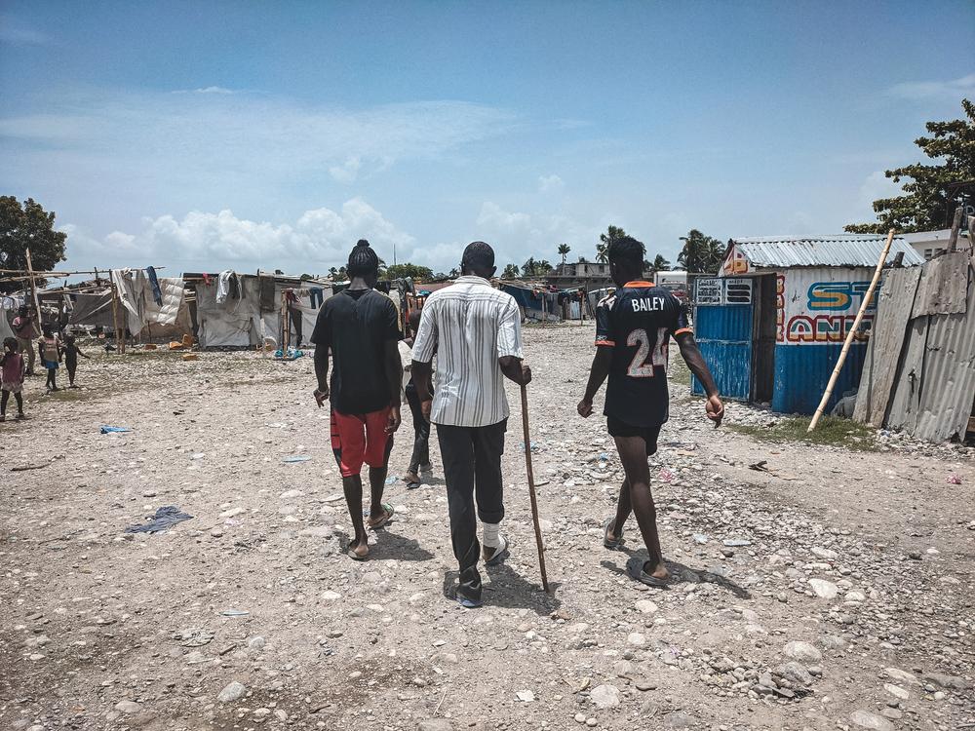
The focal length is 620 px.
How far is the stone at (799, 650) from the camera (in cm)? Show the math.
Endpoints: (782, 648), (821, 656)
Actual size ~ 17.7 cm
Apparent size = sqrt((821 - 782)**2 + (656 - 648)**2) = 40 px
Distance = focal length * actual size / apparent size = 620 * 17.7 / 40 = 274.4 cm
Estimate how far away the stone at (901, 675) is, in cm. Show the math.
Endpoints: (884, 670), (918, 681)
Actual size ~ 15.1 cm
Apparent size = sqrt((918 - 884)**2 + (681 - 670)**2) = 36 px
Distance = focal length * actual size / apparent size = 620 * 15.1 / 36 = 260.1 cm
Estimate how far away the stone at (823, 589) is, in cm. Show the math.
Endpoints: (808, 584), (838, 591)
Actual size ~ 17.2 cm
Apparent size = sqrt((838 - 808)**2 + (591 - 584)**2) = 31 px
Distance = focal length * actual size / apparent size = 620 * 17.2 / 31 = 344.0 cm
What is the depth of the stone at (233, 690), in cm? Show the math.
Endpoints: (217, 699), (245, 686)
Actual size ~ 12.7 cm
Apparent size = sqrt((245 - 217)**2 + (699 - 686)**2) = 31 px
Distance = focal length * actual size / apparent size = 620 * 12.7 / 31 = 254.0 cm
